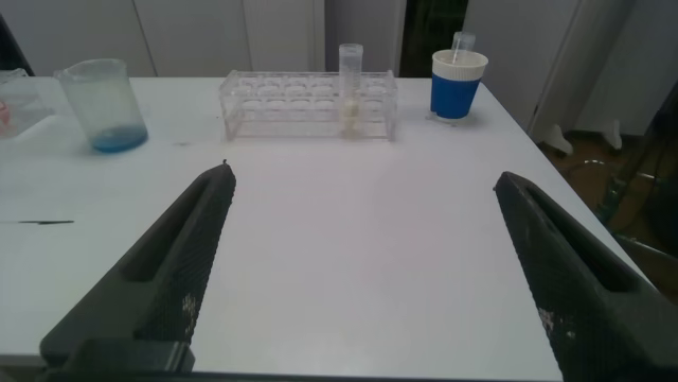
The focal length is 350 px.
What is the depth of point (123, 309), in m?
0.07
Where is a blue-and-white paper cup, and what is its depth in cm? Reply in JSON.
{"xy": [458, 75], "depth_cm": 47.9}
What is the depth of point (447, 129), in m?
0.51
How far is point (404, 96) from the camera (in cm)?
60.6
